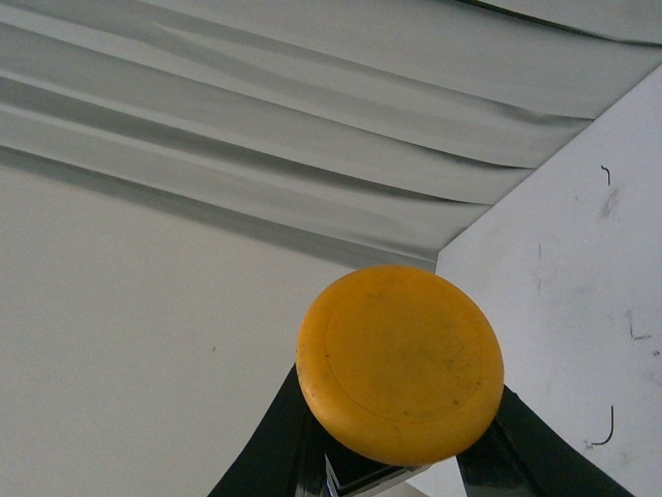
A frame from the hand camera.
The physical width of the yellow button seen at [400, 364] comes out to 4 centimetres.
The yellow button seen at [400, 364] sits 7 centimetres from the camera.
